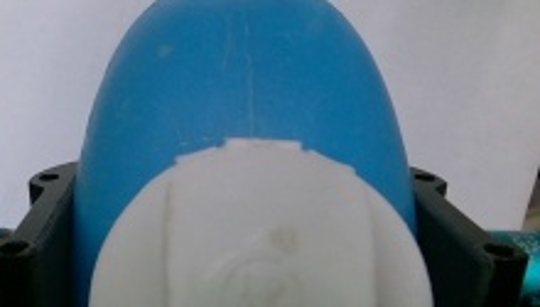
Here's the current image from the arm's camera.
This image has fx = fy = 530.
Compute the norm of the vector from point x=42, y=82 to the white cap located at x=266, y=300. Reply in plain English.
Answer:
Looks like 37.4 cm.
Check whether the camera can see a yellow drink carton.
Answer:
nope
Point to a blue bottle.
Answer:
x=241, y=126
